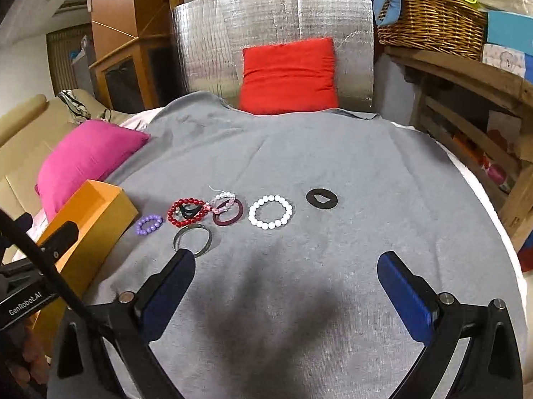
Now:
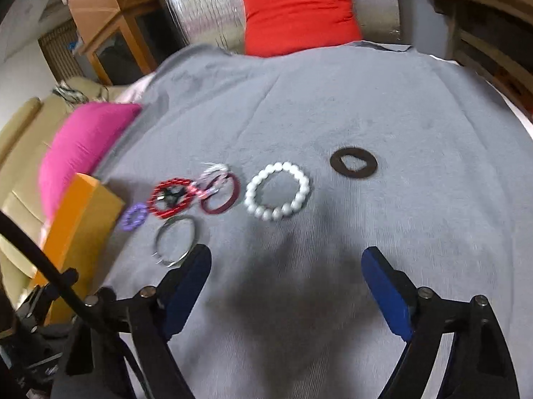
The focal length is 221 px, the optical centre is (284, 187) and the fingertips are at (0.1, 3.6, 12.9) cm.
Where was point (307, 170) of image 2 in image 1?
[291, 201]
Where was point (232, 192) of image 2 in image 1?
[237, 211]
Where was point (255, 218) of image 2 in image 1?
[255, 228]
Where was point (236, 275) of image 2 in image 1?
[240, 263]
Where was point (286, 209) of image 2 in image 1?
[277, 223]
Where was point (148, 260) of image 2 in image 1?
[164, 255]
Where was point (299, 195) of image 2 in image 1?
[285, 216]
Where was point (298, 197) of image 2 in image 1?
[284, 217]
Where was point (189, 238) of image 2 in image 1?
[204, 240]
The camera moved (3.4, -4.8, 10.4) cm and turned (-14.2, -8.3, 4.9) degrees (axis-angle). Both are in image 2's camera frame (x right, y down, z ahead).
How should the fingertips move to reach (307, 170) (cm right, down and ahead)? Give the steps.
In image 1: (291, 201)
Lens distortion: small
With the camera's turn undone = (291, 201) rotated by (14.2, 8.3, -4.9) degrees = (323, 143)
Shift in y = 143 - 170 = -27 px
Pixels from centre = 143 - 187 = -44 px
Depth = (focal length · move down - pixels from centre · move ahead) / shift = (221 · (-4.8) - (-44) · 10.4) / (-27) = (-1060.8 - (-457.6)) / (-27) = -603.2 / (-27) = 22.3 cm
Right of the camera = (x - centre x) · depth / focal length = (307 - 284) · 22.3 / 221 = 2.3 cm
Down from the camera = (y - centre y) · depth / focal length = (170 - 187) · 22.3 / 221 = -1.7 cm
From the fingertips = (right, down, depth) - fingertips = (2.3, -1.7, 22.3) - (0.1, 3.6, 12.9) = (2.2, -5.3, 9.4) cm
Would closing now pinch that exact spot? no
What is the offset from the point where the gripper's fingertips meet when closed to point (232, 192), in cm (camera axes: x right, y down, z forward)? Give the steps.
In image 1: (237, 211)
Lens distortion: small
With the camera's turn undone = (237, 211) rotated by (14.2, 8.3, -4.9) degrees = (270, 158)
Shift in x = 270 - 232 = 38 px
Pixels from centre = 270 - 284 = -14 px
Depth = (focal length · move right - pixels from centre · move ahead) / shift = (221 · 3.4 - (-14) · 10.4) / 38 = (751.4 - (-145.6)) / 38 = 897 / 38 = 23.6 cm
Right of the camera ≈ -5.7 cm
Down from the camera ≈ 0.5 cm
From the fingertips = (right, down, depth) - fingertips = (-5.7, 0.5, 23.6) - (0.1, 3.6, 12.9) = (-5.8, -3.1, 10.7) cm
Would closing now pinch that exact spot? no
